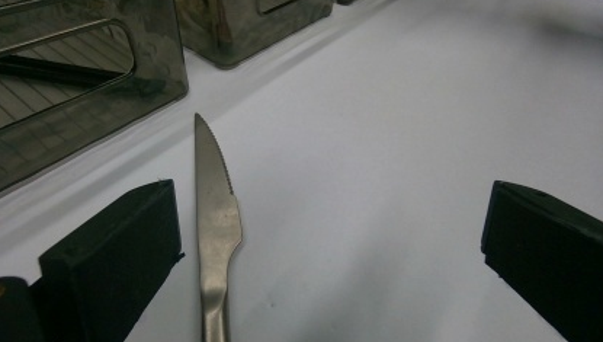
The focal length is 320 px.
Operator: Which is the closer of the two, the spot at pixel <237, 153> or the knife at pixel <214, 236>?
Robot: the knife at pixel <214, 236>
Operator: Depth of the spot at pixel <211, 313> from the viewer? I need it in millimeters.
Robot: about 128 millimeters
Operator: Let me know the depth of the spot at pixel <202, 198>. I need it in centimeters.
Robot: about 16.4 centimeters
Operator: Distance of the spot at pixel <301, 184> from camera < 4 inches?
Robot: no
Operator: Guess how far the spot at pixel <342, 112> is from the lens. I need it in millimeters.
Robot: about 224 millimeters
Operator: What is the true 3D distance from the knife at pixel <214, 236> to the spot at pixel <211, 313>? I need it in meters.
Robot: about 0.036 meters
